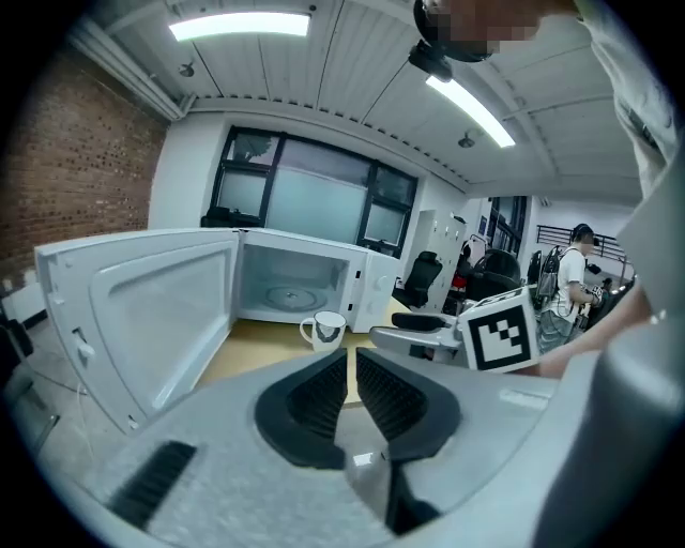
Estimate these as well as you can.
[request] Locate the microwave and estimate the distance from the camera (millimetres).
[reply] (x=290, y=283), 649 mm
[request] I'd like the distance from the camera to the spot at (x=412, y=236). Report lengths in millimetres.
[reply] 2808
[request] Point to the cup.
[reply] (x=324, y=331)
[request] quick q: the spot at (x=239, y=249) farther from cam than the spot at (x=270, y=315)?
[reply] Nope.
